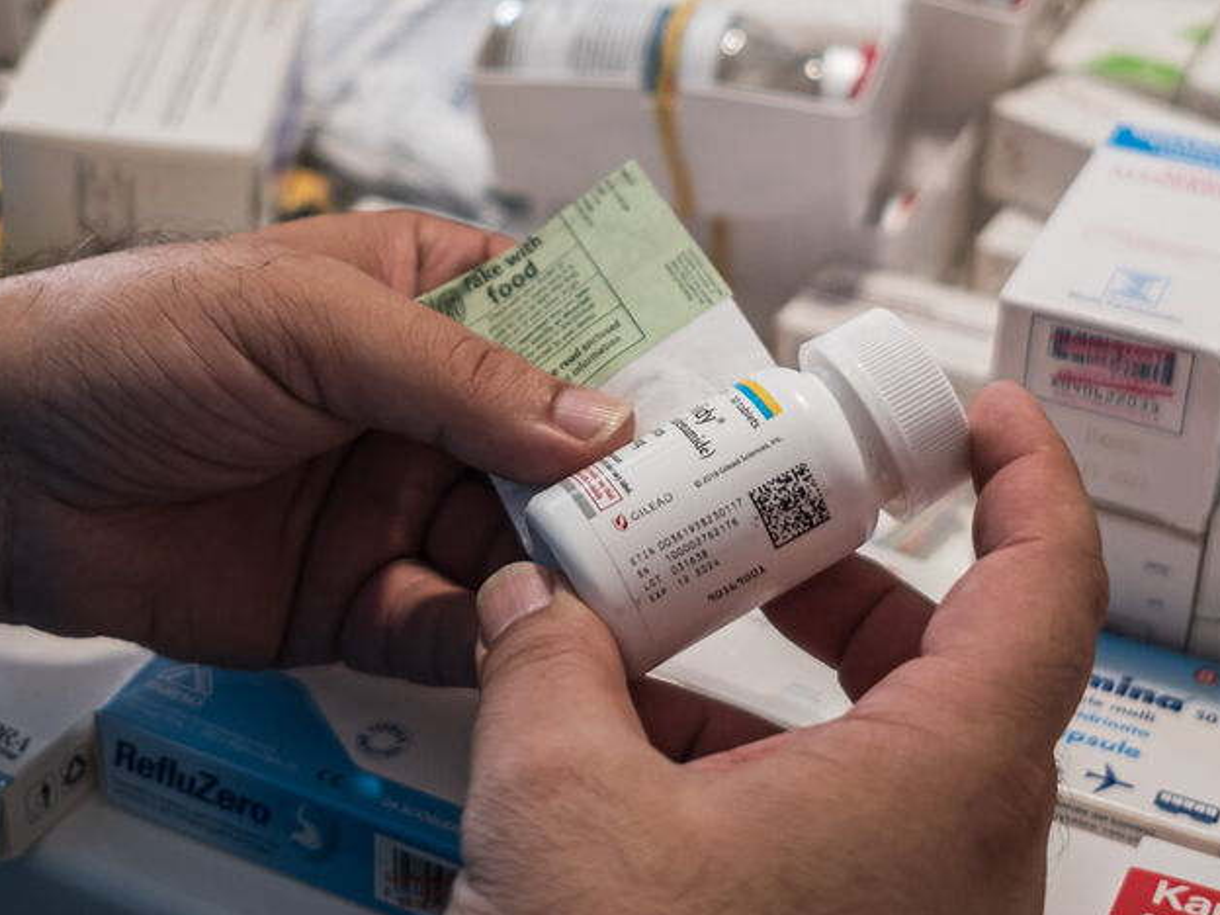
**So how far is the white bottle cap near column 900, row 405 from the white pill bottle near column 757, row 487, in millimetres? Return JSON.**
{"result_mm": 35}

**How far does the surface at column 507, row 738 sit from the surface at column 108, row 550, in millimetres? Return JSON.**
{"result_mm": 141}

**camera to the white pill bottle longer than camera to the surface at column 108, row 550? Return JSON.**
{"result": false}

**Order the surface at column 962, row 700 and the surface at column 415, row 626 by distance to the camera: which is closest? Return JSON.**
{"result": "surface at column 962, row 700"}

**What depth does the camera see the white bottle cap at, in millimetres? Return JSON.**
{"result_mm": 491}

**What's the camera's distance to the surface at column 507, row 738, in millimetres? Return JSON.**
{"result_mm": 455}

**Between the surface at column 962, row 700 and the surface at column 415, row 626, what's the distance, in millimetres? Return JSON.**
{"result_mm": 140}

